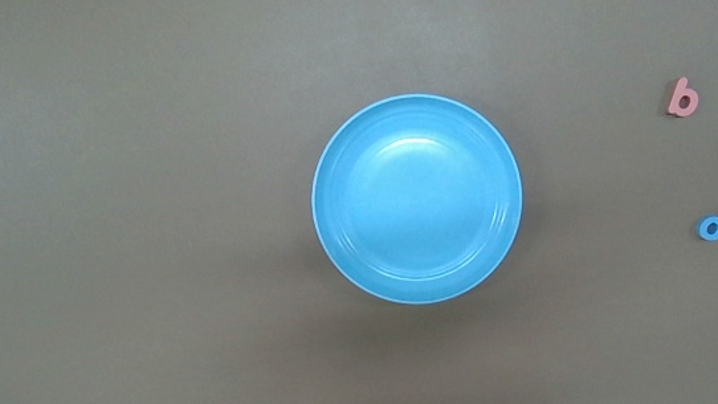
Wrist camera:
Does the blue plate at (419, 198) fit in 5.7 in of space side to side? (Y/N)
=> N
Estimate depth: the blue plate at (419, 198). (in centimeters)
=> The depth is 50.1 cm.
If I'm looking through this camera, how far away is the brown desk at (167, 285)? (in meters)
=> That's 0.532 m.
